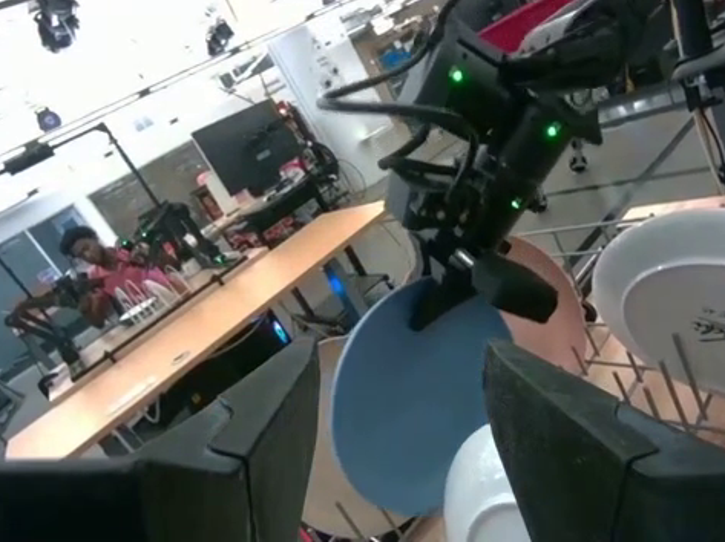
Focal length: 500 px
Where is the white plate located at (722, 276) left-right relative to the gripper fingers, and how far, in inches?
Close to 9.5 inches right.
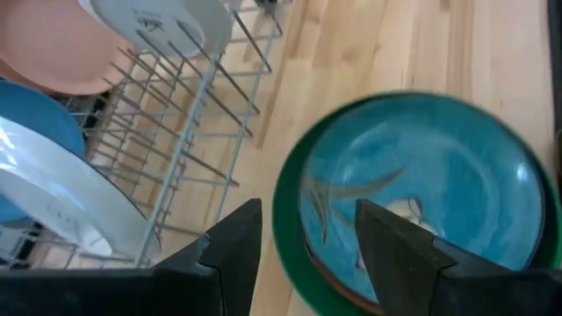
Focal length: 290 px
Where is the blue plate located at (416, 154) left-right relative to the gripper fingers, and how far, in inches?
Close to 4.9 inches right.
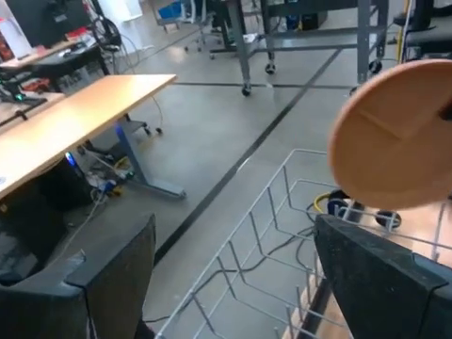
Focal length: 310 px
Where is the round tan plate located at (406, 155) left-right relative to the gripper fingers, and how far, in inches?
Close to 9.3 inches right.
